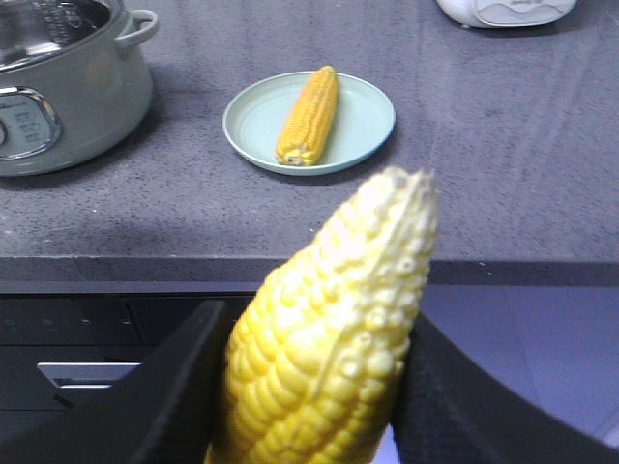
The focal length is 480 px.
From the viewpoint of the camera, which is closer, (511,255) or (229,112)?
(511,255)

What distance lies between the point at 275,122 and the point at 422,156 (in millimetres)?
178

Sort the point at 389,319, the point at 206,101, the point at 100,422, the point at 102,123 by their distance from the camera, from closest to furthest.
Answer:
the point at 100,422
the point at 389,319
the point at 102,123
the point at 206,101

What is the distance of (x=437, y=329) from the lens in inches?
3.95

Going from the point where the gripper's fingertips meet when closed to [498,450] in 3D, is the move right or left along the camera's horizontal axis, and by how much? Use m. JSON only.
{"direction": "right", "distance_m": 0.024}

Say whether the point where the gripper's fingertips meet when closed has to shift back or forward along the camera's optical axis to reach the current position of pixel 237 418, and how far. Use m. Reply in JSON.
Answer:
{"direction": "back", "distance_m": 0.026}

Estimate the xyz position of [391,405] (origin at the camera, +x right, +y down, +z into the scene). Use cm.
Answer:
(1.6, 3.8, 9.6)

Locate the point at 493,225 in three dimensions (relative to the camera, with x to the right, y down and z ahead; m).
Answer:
(0.165, 0.009, 0.433)

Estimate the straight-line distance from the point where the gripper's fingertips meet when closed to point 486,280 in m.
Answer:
0.340

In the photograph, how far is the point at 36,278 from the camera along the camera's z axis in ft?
1.444

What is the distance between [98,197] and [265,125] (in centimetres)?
20.0

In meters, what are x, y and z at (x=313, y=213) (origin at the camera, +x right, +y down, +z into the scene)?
(0.004, -0.003, 0.460)

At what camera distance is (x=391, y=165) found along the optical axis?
0.508 m

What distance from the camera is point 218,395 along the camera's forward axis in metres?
0.092

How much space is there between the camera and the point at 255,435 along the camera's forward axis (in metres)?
0.093

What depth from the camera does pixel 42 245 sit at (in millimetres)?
466

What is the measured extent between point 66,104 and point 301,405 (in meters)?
0.466

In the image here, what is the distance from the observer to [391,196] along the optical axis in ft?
0.307

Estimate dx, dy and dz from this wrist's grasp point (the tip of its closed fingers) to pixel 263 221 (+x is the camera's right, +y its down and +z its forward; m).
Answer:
(-0.044, -0.024, 0.337)

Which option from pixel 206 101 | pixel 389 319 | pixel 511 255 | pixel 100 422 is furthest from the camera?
pixel 206 101

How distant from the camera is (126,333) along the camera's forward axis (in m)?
0.572

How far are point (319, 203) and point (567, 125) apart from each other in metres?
0.296

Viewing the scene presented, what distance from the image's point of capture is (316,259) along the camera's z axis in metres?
0.094

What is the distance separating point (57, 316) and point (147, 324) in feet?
0.346

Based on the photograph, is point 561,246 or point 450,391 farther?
point 561,246

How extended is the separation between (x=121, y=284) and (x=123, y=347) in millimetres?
189

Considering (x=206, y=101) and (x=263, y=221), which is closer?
(x=263, y=221)
